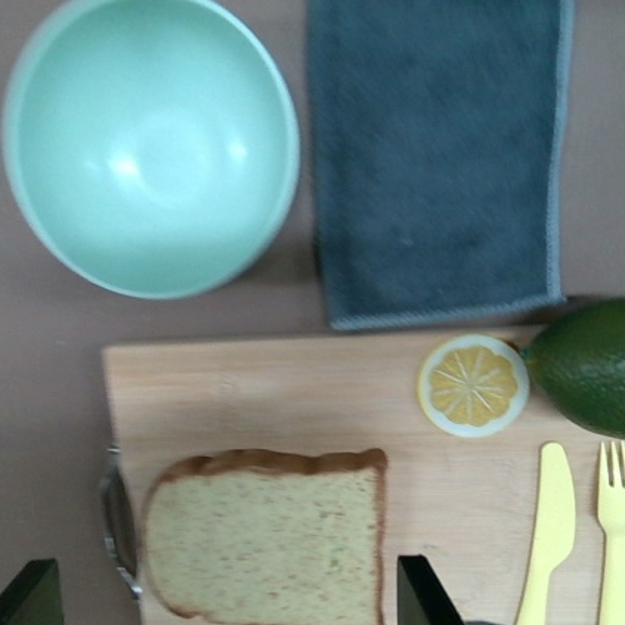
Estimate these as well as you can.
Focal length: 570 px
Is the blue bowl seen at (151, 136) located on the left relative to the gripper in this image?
yep
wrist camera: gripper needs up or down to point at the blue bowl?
Move up in the image.
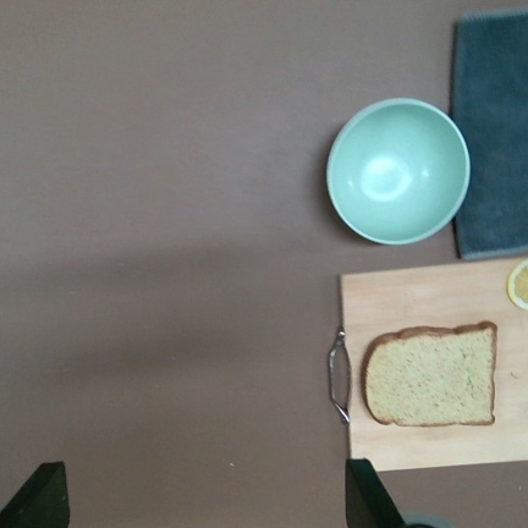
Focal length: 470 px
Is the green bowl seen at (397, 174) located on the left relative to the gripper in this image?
nope
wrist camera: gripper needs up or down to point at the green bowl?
Move up in the image.
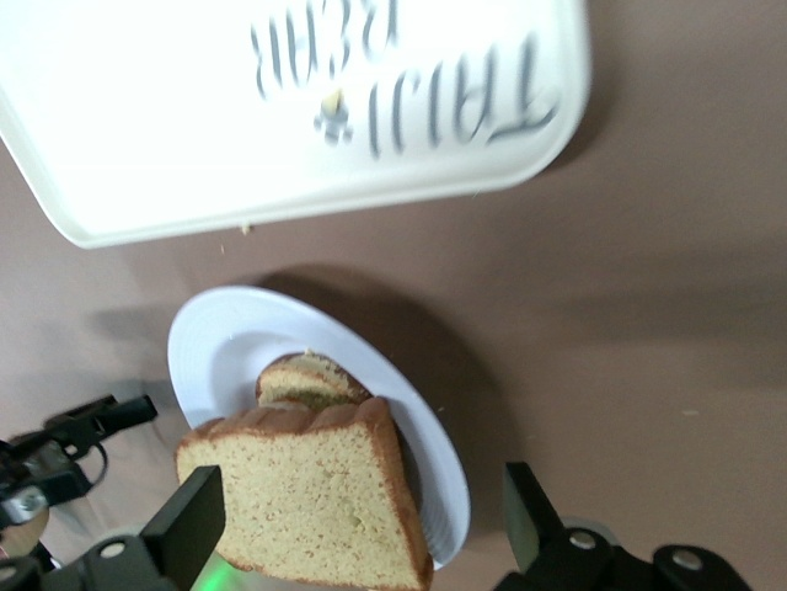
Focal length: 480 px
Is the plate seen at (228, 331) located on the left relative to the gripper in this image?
yep
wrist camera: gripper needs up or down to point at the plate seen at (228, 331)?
Move up in the image.
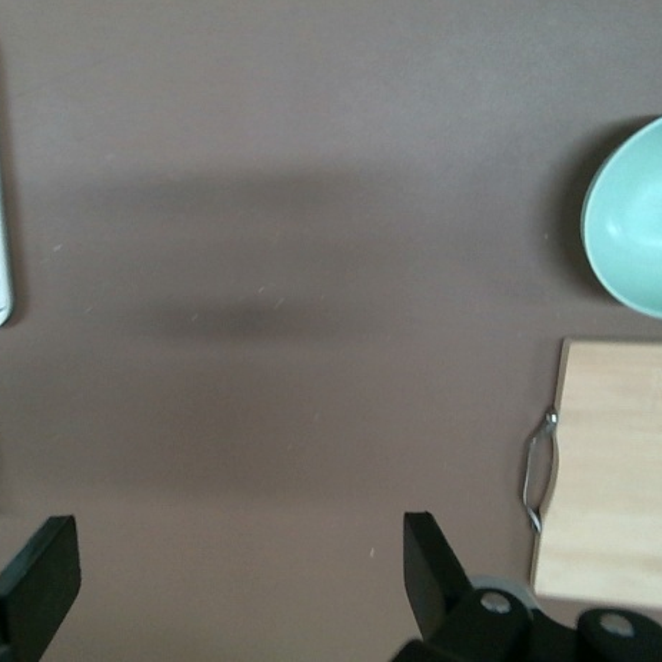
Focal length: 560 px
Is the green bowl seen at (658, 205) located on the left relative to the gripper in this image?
nope
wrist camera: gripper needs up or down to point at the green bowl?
Move up in the image.
